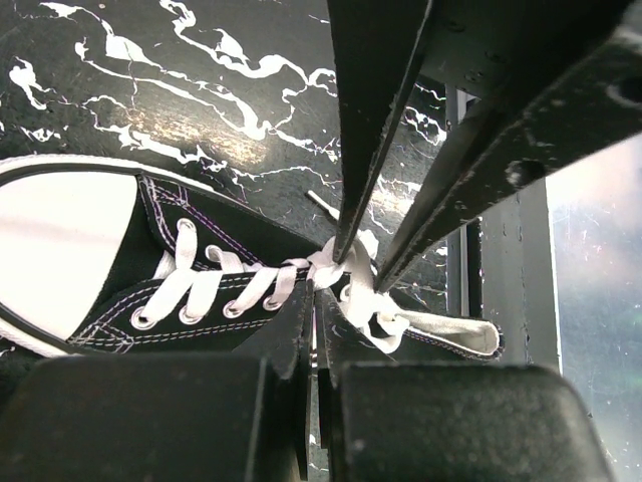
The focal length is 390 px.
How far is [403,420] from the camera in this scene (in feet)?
0.13

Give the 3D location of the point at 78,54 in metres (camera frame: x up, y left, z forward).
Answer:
(0.092, 0.118, 0.187)

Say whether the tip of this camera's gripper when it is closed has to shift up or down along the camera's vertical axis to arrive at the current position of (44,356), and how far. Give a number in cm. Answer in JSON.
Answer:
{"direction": "down", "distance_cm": 2.6}

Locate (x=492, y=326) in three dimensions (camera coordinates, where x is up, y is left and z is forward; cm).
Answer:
(-4.5, -9.3, 21.2)

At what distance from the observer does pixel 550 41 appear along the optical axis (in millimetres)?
82

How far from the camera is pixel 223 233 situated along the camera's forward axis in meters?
0.18

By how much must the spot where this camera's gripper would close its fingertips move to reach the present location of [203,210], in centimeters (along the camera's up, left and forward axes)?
(3.5, 5.2, 2.9)

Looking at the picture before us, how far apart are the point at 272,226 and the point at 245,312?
0.06 metres

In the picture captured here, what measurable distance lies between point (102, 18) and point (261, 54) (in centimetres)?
8.9

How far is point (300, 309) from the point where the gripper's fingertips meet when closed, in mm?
38

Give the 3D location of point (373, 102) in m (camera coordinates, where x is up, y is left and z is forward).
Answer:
(0.035, -0.013, 0.097)

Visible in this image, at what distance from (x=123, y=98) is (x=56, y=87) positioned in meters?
0.03

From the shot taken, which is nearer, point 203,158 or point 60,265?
point 60,265

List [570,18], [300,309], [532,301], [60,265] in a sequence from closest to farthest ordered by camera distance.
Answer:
[570,18], [300,309], [60,265], [532,301]

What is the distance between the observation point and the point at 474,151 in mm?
100

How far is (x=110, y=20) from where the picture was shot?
0.20 m

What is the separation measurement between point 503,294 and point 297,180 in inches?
8.77

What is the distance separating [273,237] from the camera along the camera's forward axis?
199 millimetres

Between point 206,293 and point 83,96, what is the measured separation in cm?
11.9

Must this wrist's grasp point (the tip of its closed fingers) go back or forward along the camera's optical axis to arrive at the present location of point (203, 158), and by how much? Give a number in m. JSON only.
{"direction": "forward", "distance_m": 0.065}

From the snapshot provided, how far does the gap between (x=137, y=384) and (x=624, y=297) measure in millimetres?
627

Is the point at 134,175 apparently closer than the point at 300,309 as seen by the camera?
No

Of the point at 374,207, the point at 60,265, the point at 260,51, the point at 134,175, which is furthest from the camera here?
the point at 374,207

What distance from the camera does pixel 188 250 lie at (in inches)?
6.23

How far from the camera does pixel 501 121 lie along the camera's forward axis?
0.293ft

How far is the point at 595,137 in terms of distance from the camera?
7.6 centimetres

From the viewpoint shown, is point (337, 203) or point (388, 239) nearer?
point (337, 203)
